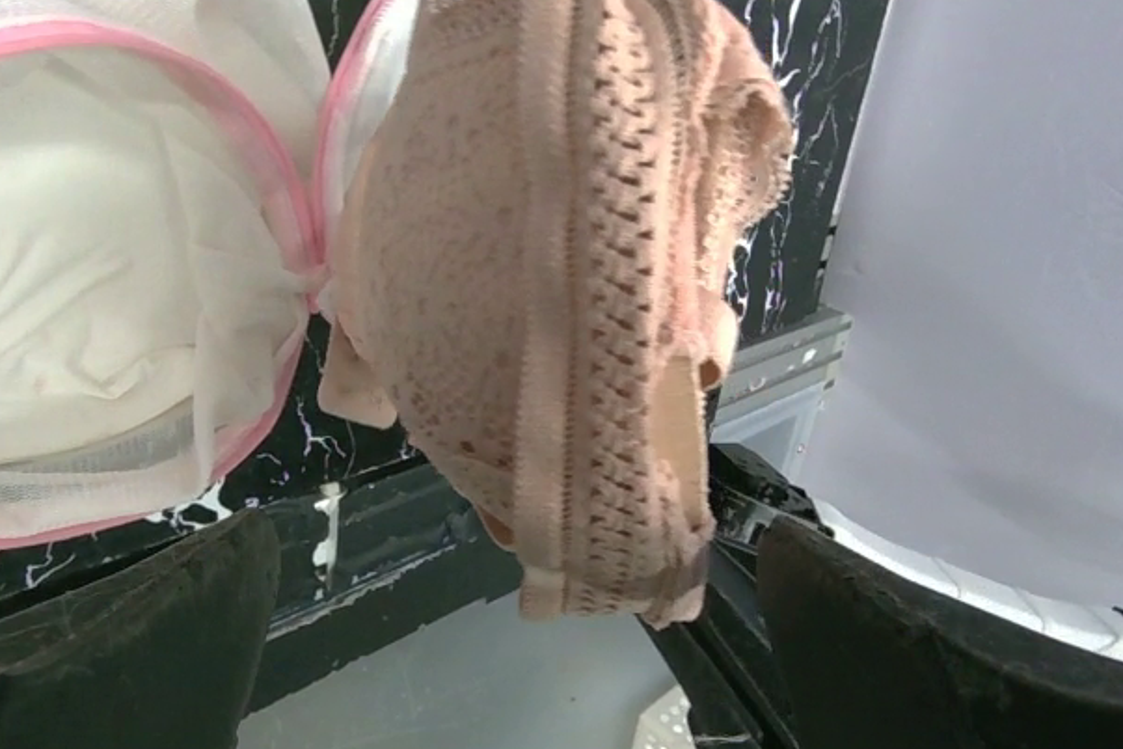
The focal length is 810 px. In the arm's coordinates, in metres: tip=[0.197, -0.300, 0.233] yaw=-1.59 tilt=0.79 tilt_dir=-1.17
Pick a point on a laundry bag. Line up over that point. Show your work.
Laundry bag: at (40, 231)
Spot straight below the gripper: (131, 250)
Error right in the picture ≈ -0.025 m
Error up in the picture ≈ 0.015 m
Picture right, in the arm's axes = (cos(yaw), sin(yaw)) = (cos(-1.59), sin(-1.59)) = (-0.019, -1.000)
Picture up, in the arm's axes = (-sin(yaw), cos(yaw)) = (1.000, -0.019)
Move = error right × picture right + error up × picture up = -0.025 × (-0.019, -1.000) + 0.015 × (1.000, -0.019) = (0.015, 0.025) m
Goal = tip + move = (0.197, -0.300) + (0.015, 0.025) = (0.212, -0.275) m
Distance to move = √(0.015² + 0.025²) = 0.029 m
Lined up before the move (within 0.02 m)? 0.029 ≥ 0.02, so no
